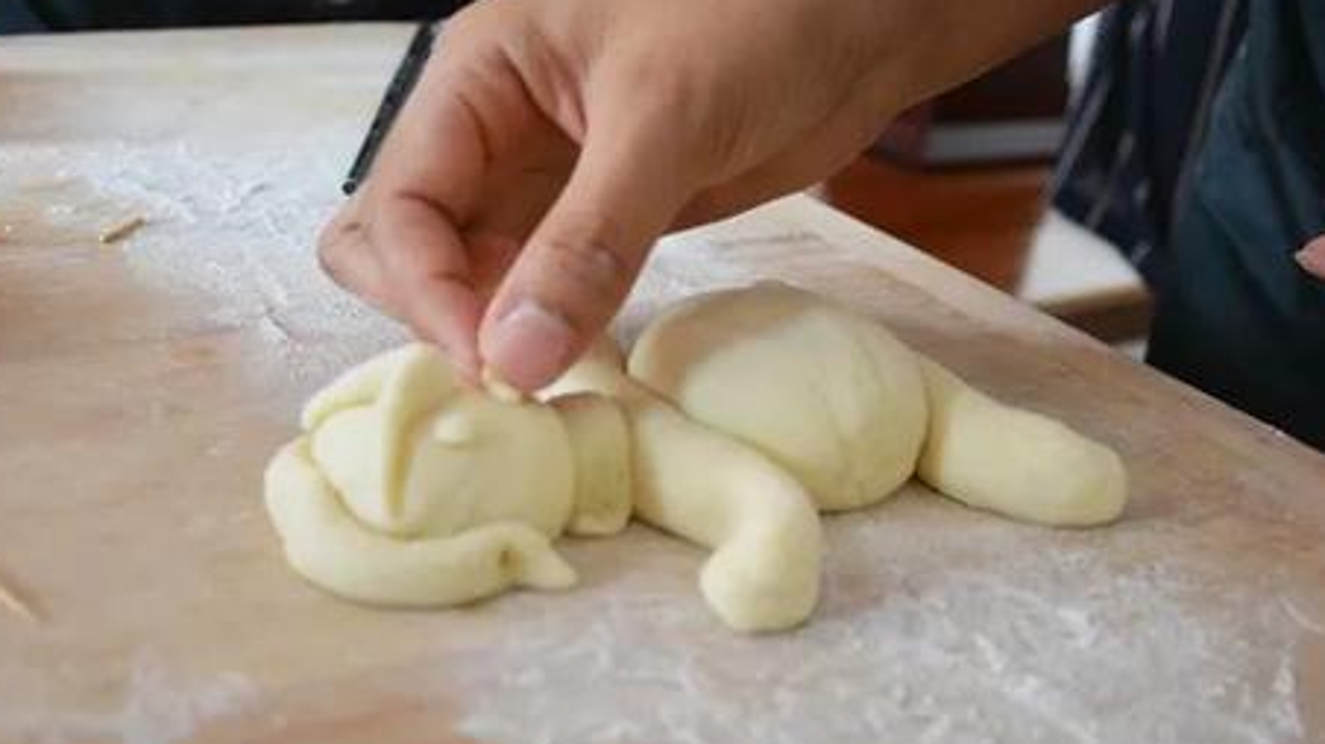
What's the end-to-end length of the dough sculpture at pixel 661,455? Use meters. Roughly is fine.
=> 0.23 m
